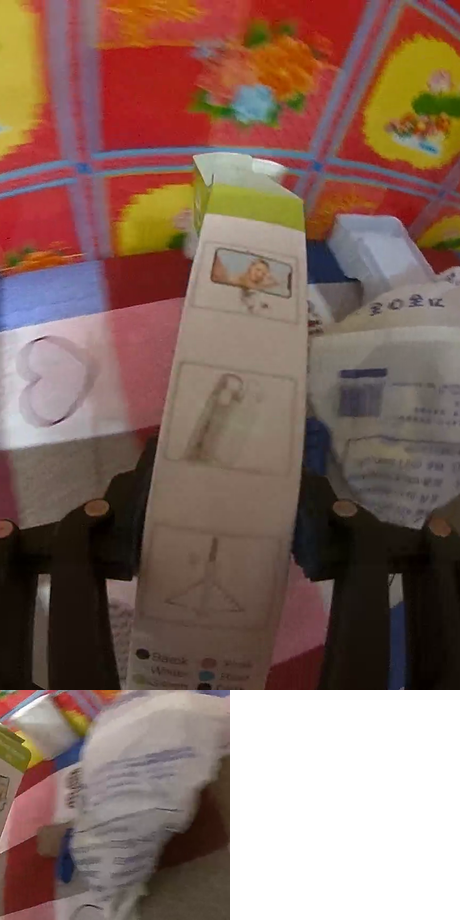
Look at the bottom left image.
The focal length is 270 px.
**Question:** How far from the camera would you say the spot at (x=179, y=900) is? I need it in cm. Just the number.
**Answer:** 16

**Question:** Can you tell how far the bag located at (x=143, y=798) is from the camera? I need it in cm. Just the number.
**Answer:** 14

**Question:** What's farther from the viewpoint: the spot at (x=67, y=783) or the spot at (x=158, y=822)?
**Answer:** spot at (x=67, y=783)

**Question:** Is it the spot at (x=215, y=788) or the white roll located at (x=44, y=725) that's closer to the camera?
**Answer:** spot at (x=215, y=788)

**Question:** Please report the distance between the lens and the spot at (x=33, y=805). I need it in cm. Just the number.
**Answer:** 30

